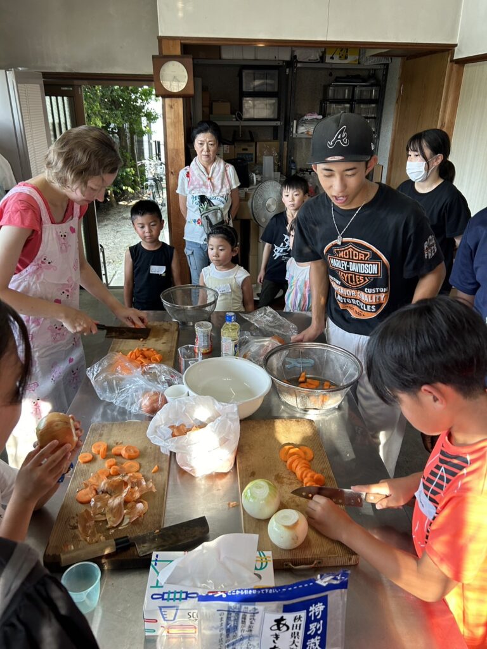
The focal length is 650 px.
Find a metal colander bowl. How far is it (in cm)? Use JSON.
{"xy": [314, 369], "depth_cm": 193.7}
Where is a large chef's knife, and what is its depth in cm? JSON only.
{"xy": [143, 542], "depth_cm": 131.3}
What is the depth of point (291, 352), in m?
1.947
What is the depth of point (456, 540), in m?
1.190
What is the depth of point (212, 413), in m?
1.594
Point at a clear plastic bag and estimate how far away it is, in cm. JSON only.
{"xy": [132, 383], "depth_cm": 183.9}
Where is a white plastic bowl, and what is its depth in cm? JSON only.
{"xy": [229, 382], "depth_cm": 183.3}
